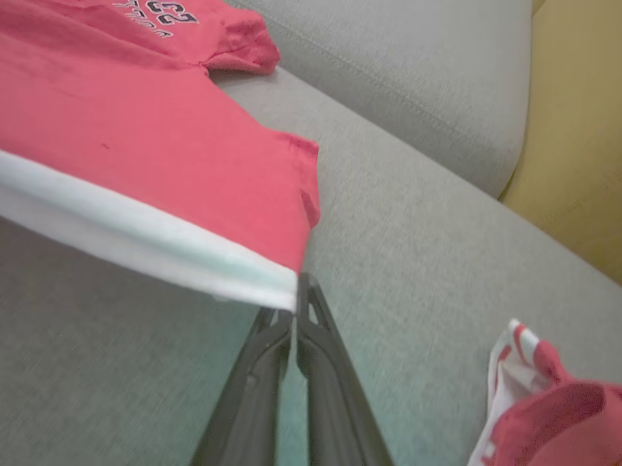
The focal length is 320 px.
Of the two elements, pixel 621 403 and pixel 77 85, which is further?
pixel 77 85

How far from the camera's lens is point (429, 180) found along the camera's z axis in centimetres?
28.2

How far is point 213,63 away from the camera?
0.237m

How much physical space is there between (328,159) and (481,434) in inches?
7.59

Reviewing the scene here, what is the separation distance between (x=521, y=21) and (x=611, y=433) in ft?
3.603

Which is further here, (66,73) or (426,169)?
(426,169)

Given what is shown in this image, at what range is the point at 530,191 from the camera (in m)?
0.440

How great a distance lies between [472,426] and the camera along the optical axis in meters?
0.155

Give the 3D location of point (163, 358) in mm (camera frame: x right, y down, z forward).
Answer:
(-62, 53, 127)

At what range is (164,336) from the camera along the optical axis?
0.132m

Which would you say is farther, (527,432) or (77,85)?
(77,85)

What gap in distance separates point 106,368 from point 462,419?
0.167 meters

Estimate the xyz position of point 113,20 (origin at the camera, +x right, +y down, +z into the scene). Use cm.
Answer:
(-12.9, -14.0, 20.8)

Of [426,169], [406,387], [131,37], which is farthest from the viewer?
[426,169]

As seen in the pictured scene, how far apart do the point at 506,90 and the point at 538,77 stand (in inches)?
6.52

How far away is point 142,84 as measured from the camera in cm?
19.5

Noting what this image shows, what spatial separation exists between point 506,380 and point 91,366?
0.202 metres

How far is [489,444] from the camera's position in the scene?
0.487ft

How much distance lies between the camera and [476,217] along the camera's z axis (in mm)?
273

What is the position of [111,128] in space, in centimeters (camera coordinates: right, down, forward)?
(-10.4, -5.5, 16.3)

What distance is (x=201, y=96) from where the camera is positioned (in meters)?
0.210

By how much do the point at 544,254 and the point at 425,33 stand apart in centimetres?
39.3

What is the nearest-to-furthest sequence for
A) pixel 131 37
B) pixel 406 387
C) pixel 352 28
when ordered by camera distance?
pixel 406 387 → pixel 131 37 → pixel 352 28
